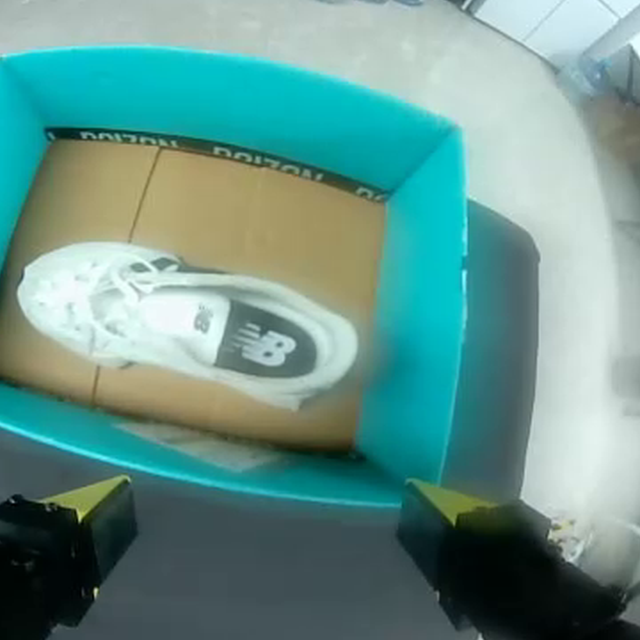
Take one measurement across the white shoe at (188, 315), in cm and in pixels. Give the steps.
Actual span: about 7.3 cm
Endpoints: (175, 370), (199, 270)
Apparent span = sqrt((199 - 175)^2 + (370 - 270)^2) = 103 px
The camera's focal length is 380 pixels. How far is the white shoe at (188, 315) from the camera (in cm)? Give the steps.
Depth = focal length * actual span / apparent span = 380 * 7.3 / 103 = 26.9 cm
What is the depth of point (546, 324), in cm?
41.1
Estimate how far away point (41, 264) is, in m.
0.276
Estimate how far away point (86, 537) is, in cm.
7.2
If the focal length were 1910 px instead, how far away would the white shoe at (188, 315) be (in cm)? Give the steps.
Depth = focal length * actual span / apparent span = 1910 * 7.3 / 103 = 135.4 cm
